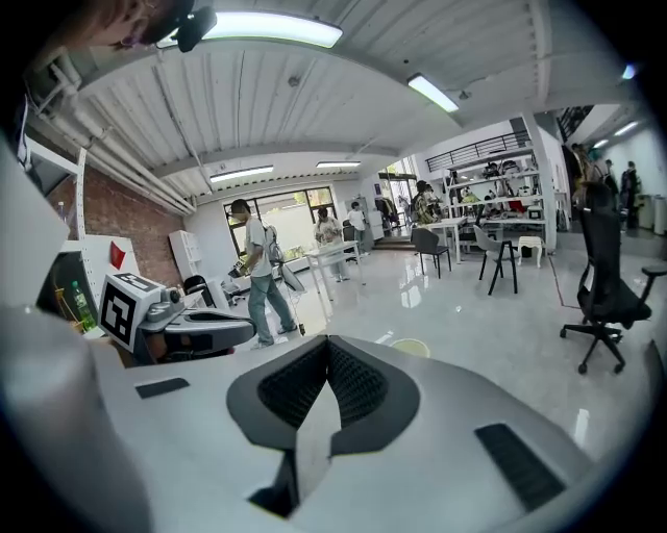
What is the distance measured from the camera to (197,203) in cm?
320.8

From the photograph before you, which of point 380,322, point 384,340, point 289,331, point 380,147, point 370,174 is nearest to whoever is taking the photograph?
point 384,340

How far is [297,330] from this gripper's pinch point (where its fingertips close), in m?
1.98

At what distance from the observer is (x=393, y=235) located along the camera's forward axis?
5.62 m

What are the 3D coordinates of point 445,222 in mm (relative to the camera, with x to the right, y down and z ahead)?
(2105, -716, 2486)

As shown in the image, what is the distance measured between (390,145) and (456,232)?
2.85 m

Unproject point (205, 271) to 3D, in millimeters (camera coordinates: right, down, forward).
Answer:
(-3102, 253, 3281)

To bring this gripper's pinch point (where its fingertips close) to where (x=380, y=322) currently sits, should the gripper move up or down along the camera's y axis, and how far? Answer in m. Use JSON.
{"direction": "down", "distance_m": 0.626}

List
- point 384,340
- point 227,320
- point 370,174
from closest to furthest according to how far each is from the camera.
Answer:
1. point 227,320
2. point 384,340
3. point 370,174

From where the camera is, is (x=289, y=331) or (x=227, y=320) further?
(x=289, y=331)

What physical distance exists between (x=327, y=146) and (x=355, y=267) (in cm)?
284.2

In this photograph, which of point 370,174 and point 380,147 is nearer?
point 380,147

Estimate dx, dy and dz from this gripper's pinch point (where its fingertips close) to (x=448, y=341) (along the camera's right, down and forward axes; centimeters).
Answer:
(99.5, 63.2, 95.1)

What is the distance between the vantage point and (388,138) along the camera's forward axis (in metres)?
3.06

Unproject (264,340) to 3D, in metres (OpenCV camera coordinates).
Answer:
(-0.769, 0.918, 1.608)

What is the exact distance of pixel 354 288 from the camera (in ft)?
8.80

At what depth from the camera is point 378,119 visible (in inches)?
87.62

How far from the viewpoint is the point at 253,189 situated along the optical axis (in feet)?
12.72

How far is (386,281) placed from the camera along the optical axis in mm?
2615

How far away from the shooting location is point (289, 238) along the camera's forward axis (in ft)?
16.02

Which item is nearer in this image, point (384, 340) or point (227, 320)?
point (227, 320)

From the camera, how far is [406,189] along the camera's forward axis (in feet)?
18.06

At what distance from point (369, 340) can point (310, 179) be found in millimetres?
4758

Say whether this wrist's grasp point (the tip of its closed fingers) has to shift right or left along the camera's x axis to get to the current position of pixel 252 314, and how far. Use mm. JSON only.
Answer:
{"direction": "left", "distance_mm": 842}

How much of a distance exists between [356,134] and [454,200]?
98.00 inches

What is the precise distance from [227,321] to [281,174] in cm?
470.3

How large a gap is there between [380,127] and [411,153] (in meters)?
1.63
